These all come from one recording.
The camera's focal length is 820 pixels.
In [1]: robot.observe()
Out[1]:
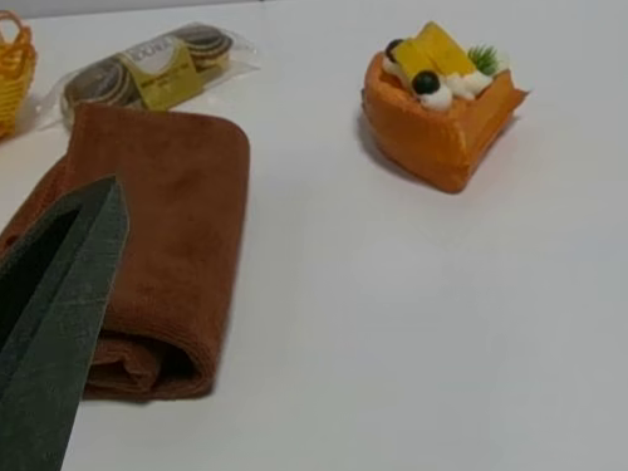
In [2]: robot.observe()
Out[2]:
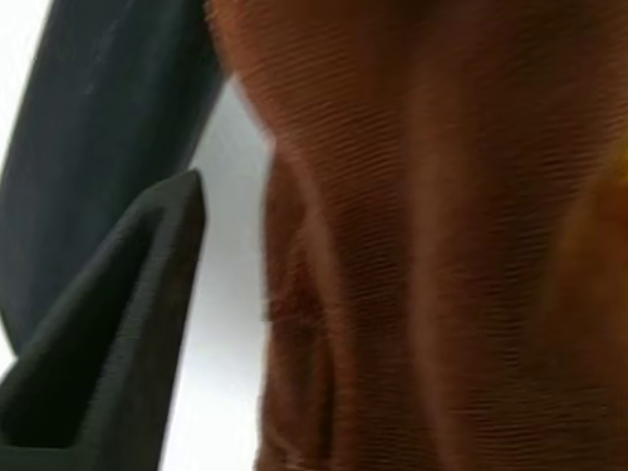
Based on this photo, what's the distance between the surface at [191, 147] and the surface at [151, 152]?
1.9 cm.

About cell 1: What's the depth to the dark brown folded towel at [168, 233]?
32.0 cm.

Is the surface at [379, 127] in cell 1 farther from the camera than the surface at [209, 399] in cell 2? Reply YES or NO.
YES.

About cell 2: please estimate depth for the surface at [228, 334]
31.2 cm.

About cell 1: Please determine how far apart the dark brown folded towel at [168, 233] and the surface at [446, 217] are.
12.9 cm.

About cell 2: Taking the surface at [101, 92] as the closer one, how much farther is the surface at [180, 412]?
6.5 cm.

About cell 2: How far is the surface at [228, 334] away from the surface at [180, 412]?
4.9 cm.

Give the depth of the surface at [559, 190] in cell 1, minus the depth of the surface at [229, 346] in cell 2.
6.9 cm.

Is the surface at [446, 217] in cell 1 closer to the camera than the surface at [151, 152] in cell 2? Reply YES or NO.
NO.

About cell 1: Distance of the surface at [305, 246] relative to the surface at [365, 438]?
11.6 cm.

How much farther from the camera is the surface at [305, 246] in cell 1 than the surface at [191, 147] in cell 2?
7.8 cm.

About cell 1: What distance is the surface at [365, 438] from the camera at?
27.1 cm.

